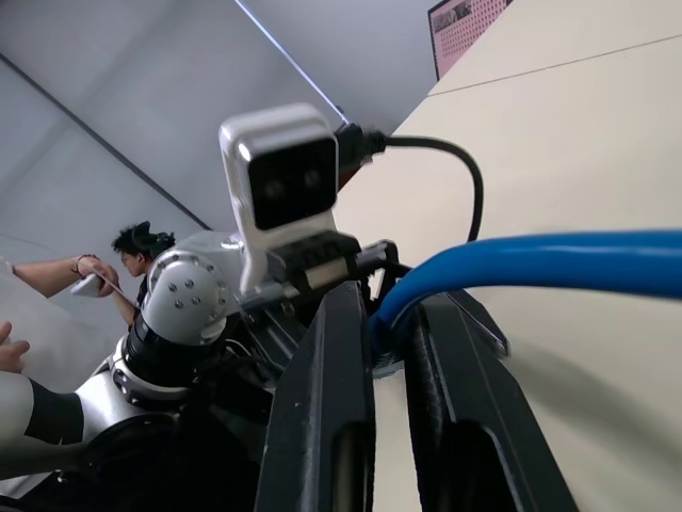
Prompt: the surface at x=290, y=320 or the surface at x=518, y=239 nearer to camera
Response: surface at x=518, y=239

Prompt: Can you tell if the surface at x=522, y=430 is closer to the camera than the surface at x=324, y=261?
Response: Yes

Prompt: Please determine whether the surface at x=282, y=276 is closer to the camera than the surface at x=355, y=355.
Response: No

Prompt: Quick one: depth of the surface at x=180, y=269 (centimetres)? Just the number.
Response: 25.4

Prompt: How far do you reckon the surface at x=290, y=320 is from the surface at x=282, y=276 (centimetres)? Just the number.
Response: 1.9

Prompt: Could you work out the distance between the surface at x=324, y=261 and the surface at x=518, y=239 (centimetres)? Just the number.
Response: 12.3

